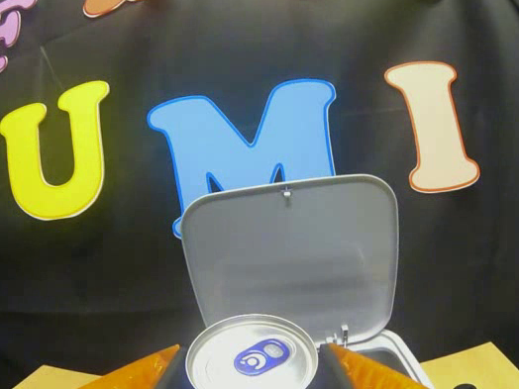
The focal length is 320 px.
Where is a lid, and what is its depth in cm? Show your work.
Position in the image: (289, 242)
Endpoints: (186, 258), (396, 258)
Size in pixels = 396 - 186 = 210 px
True size ≈ 19.0 cm
Distance from the camera = focal length × true size / size in pixels = 320 × 19.0 / 210 = 29.0 cm
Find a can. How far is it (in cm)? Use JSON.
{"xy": [250, 375], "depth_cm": 11.2}
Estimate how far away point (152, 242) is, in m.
0.584
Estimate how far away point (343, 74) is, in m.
0.522
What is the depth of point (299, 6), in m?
0.498
